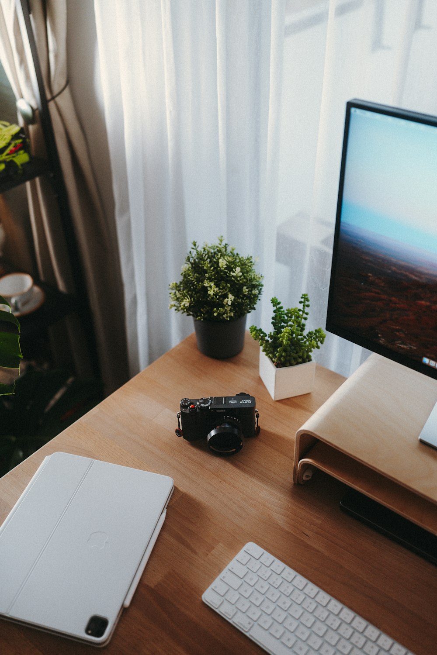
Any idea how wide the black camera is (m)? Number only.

0.13

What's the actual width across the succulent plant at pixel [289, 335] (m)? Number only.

0.13

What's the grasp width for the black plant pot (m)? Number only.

0.09

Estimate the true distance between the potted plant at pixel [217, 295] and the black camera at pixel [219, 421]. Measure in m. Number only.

0.23

